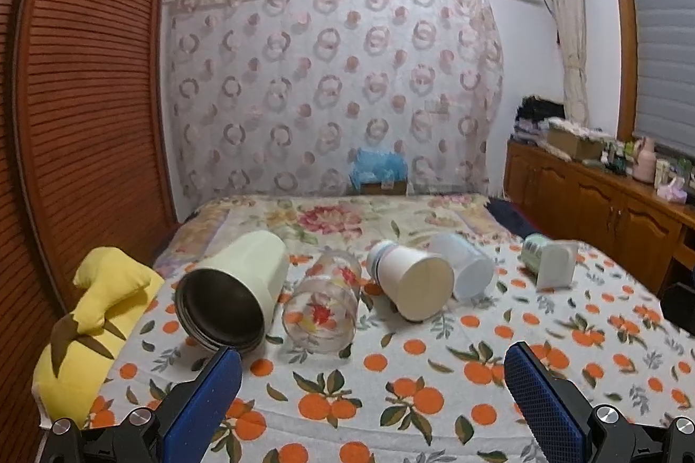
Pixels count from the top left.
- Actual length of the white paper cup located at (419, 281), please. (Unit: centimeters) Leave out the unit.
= 9.6
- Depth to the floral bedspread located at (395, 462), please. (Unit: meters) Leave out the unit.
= 0.188
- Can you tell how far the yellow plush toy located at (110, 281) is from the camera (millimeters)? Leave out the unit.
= 435
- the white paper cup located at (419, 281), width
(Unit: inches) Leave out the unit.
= 2.4
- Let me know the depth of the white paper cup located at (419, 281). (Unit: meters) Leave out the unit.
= 0.309
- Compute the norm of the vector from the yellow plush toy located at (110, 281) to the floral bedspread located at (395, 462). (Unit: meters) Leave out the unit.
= 0.547
